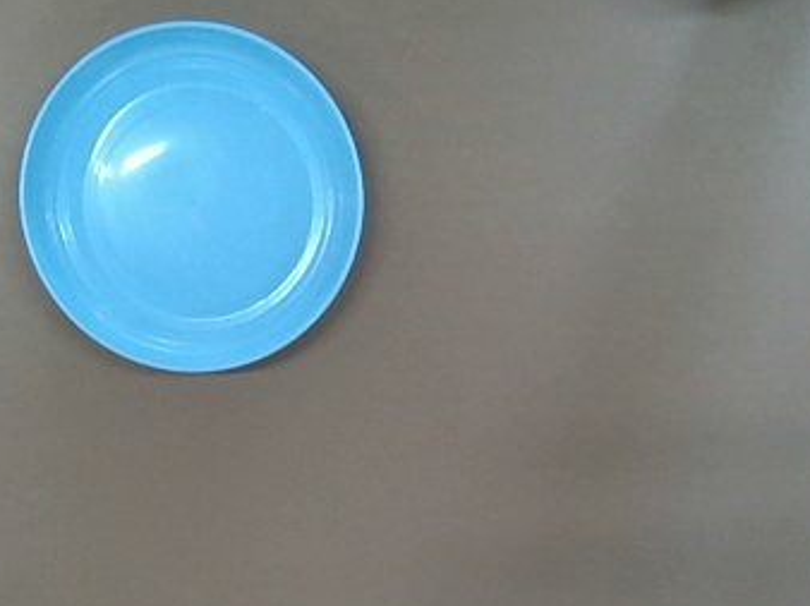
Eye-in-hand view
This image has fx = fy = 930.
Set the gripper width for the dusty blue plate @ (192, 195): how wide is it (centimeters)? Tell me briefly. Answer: The dusty blue plate @ (192, 195) is approximately 20.2 cm in width.
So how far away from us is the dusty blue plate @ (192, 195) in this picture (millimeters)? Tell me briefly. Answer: The distance from the camera to the dusty blue plate @ (192, 195) is 556 mm.
